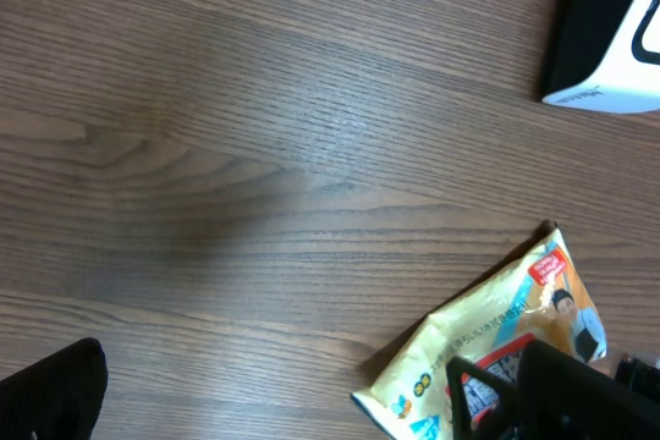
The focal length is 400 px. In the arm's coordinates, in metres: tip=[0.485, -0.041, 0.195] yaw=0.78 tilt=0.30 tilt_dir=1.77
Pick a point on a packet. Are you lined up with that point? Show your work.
Packet: pixel (531, 304)
Where the gripper would land: (258, 210)
Error right in the picture ≈ 0.223 m
Error up in the picture ≈ -0.082 m
Picture right, in the arm's axes = (cos(yaw), sin(yaw)) = (cos(0.78), sin(0.78)) = (0.711, 0.703)
Picture up, in the arm's axes = (-sin(yaw), cos(yaw)) = (-0.703, 0.711)
Move = error right * picture right + error up * picture up = 0.223 * (0.711, 0.703) + (-0.082) * (-0.703, 0.711) = (0.216, 0.098) m
New position = tip + move = (0.485, -0.041) + (0.216, 0.098) = (0.701, 0.057) m
Distance to move = sqrt(0.216^2 + 0.098^2) = 0.237 m
Lined up (within 0.02 m)? 0.237 >= 0.02, so no
